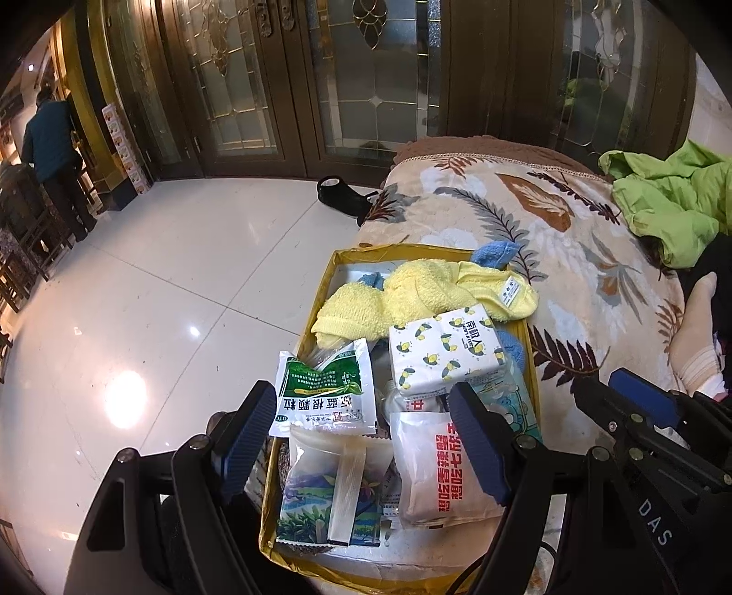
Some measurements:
How far into the scene is the yellow towel @ (411,292), counting from the camera (inches)?
Answer:
Around 8.1 inches.
The surface at (509,135) and the surface at (523,220): which one is nearer to the camera?
Answer:
The surface at (523,220).
What's the length of the vector from the yellow towel @ (411,292) to the surface at (202,132) (inches)?
Answer:
Around 71.3 inches.
Depth-wise, which is further back, the surface at (194,228) or the surface at (416,386)?
Answer:
The surface at (194,228).
